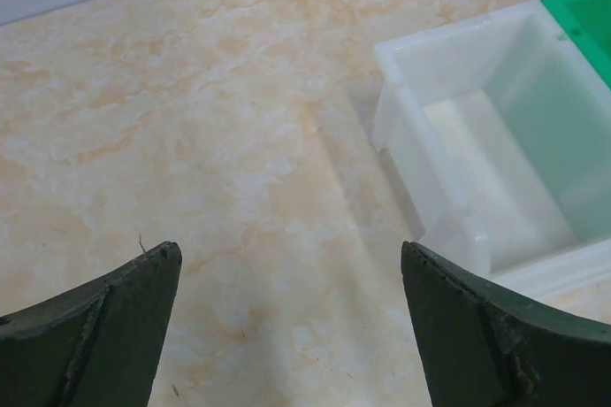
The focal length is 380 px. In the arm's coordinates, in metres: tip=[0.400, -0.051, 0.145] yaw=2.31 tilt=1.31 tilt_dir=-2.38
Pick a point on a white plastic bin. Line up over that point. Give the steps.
White plastic bin: at (515, 142)
Going straight down, the gripper lands at: (308, 308)
Offset right in the image ≈ 0.168 m
Offset up in the image ≈ 0.123 m
Image right, in the arm's axes = (cos(yaw), sin(yaw)) = (cos(2.31), sin(2.31)) = (-0.674, 0.739)
Image up, in the arm's axes = (-sin(yaw), cos(yaw)) = (-0.739, -0.674)
Move = offset right × image right + offset up × image up = 0.168 × (-0.674, 0.739) + 0.123 × (-0.739, -0.674) = (-0.204, 0.041) m
New position = tip + move = (0.400, -0.051) + (-0.204, 0.041) = (0.196, -0.010) m
Distance to move = √((-0.204)² + 0.041²) = 0.208 m
Lined up before moving (within 0.02 m)? 0.208 ≥ 0.02, so no
